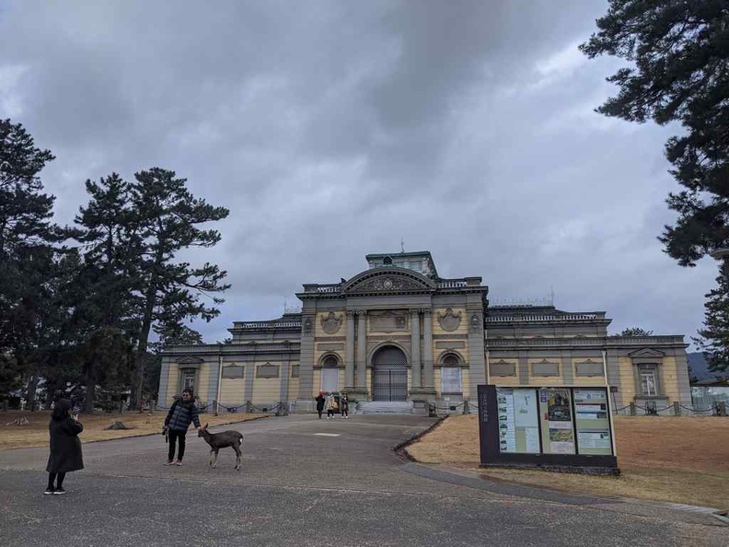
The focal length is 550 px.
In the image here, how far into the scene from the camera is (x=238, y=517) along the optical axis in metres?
7.38

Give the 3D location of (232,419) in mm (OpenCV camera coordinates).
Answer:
(-7294, 8056, 30156)

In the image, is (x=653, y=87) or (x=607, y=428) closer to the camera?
(x=607, y=428)

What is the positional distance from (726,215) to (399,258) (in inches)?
1583

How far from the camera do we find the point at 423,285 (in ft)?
149

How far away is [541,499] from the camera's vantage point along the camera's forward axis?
367 inches

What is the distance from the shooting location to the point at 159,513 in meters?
7.49

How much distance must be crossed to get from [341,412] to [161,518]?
33865mm

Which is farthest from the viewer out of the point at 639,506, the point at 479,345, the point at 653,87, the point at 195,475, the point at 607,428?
the point at 479,345

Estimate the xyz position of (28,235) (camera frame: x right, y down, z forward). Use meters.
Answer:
(-21.43, -2.43, 34.78)

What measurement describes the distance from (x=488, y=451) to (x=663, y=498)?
160 inches

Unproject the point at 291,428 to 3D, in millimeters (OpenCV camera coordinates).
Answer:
(-3084, 6537, 23016)

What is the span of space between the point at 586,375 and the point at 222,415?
2814 centimetres

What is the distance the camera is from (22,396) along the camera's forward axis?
6284cm

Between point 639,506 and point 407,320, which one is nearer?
point 639,506

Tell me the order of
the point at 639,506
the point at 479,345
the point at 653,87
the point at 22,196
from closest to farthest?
the point at 639,506
the point at 653,87
the point at 22,196
the point at 479,345

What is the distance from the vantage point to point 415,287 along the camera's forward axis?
149ft

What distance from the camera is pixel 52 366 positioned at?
3497 centimetres

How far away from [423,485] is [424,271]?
46303mm

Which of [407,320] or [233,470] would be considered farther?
[407,320]

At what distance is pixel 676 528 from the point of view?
7457mm

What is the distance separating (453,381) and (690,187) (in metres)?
27.8

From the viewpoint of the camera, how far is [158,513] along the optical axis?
7488mm
